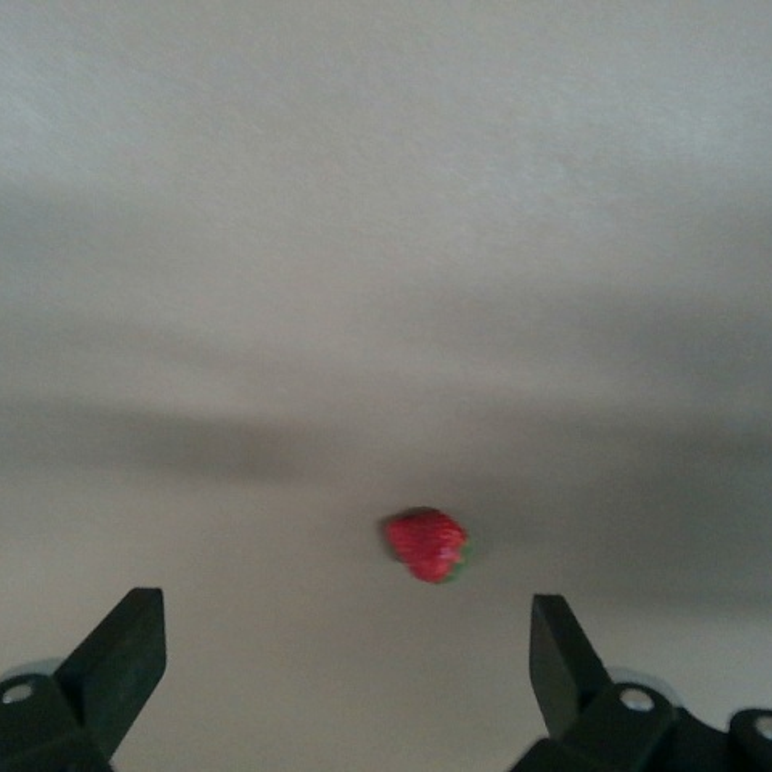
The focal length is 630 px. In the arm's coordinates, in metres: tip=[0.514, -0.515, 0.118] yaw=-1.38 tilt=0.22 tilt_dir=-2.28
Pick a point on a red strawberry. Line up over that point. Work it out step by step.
Red strawberry: at (427, 539)
Where the gripper would land: (326, 460)
Gap right in the picture ≈ 0.042 m
Gap up in the picture ≈ -0.034 m
Picture right, in the arm's axes = (cos(yaw), sin(yaw)) = (cos(-1.38), sin(-1.38)) = (0.190, -0.982)
Picture up, in the arm's axes = (-sin(yaw), cos(yaw)) = (0.982, 0.190)
Move = gap right × picture right + gap up × picture up = 0.042 × (0.190, -0.982) + (-0.034) × (0.982, 0.190) = (-0.025, -0.048) m
Goal = tip + move = (0.514, -0.515) + (-0.025, -0.048) = (0.489, -0.563) m
Length of the move = √((-0.025)² + (-0.048)²) = 0.054 m
Lined up before moving (within 0.02 m)? 0.054 ≥ 0.02, so no
